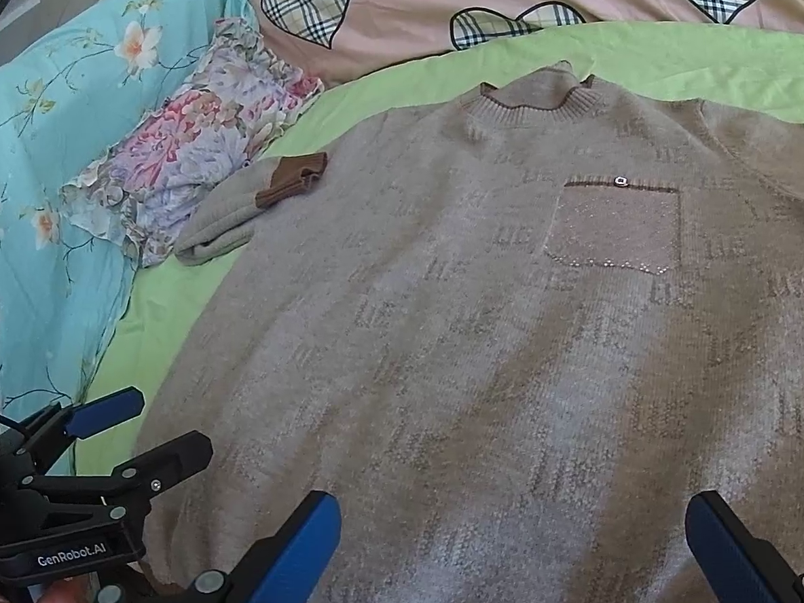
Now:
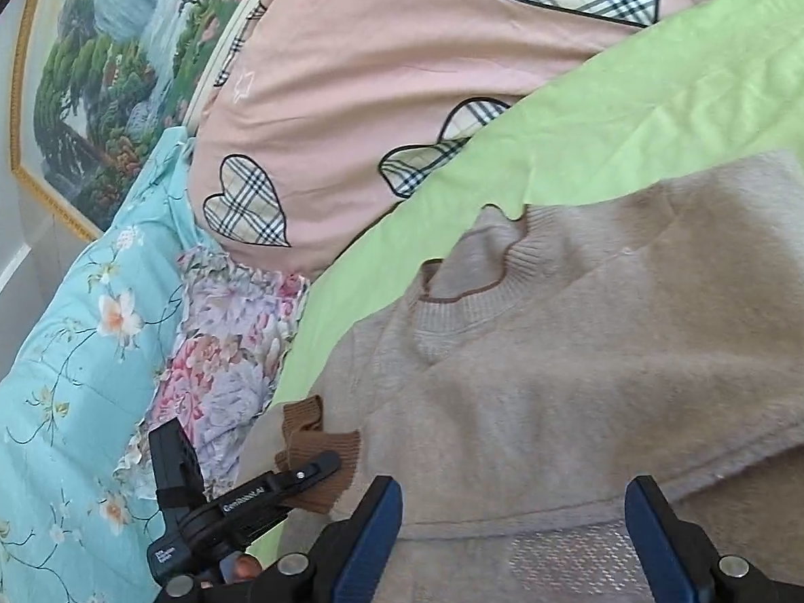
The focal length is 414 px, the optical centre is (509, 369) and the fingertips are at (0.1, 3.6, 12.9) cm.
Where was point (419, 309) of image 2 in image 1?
[479, 103]
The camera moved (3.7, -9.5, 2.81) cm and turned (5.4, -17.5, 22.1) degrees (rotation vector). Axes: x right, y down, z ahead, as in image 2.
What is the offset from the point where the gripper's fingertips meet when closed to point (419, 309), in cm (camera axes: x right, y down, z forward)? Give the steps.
Match in image 1: (479, 103)
Lens distortion: too large to triangulate
Depth ≈ 32.9 cm
Right of the camera ≈ -7.3 cm
Down from the camera ≈ -4.8 cm
Offset = (right, down, depth) − fingertips = (-7.3, -4.8, 32.9) − (0.1, 3.6, 12.9) = (-7.4, -8.4, 20.0) cm
Between the fingers? no
